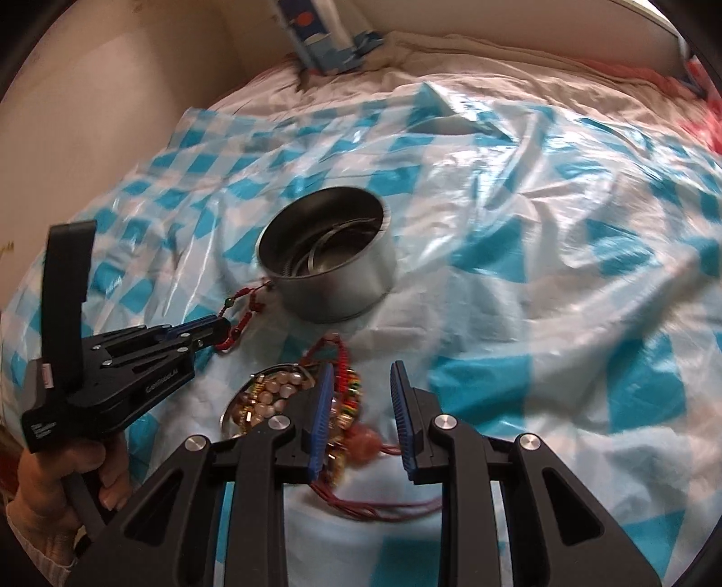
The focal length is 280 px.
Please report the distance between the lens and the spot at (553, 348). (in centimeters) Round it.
Maybe 12 centimeters.

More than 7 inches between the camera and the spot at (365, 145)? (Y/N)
Y

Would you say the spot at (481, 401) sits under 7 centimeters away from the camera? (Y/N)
N

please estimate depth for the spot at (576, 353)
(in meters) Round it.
0.11 meters.

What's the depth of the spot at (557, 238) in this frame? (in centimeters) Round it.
I'd estimate 16 centimeters.

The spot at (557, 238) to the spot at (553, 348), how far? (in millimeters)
About 88 millimeters apart.

